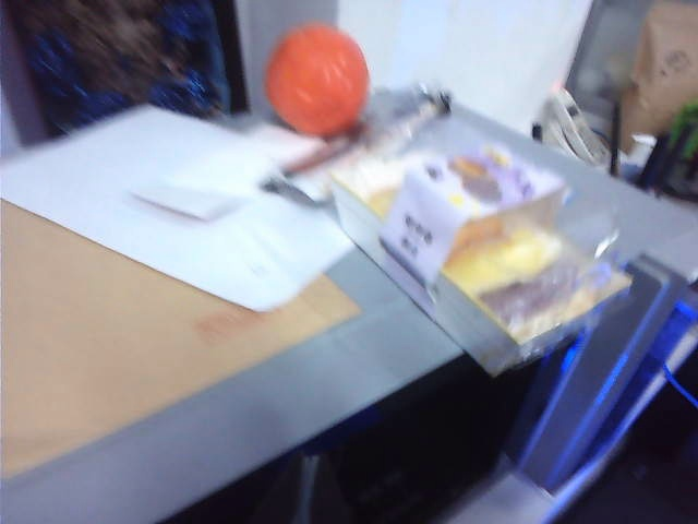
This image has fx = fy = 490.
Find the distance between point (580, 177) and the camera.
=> 14.6 inches
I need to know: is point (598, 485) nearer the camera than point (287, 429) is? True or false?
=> False
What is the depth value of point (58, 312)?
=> 8.4 inches
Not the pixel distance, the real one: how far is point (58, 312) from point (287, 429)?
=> 4.5 inches
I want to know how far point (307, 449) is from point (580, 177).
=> 11.7 inches
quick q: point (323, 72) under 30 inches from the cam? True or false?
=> True
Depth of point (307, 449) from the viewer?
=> 7.1 inches
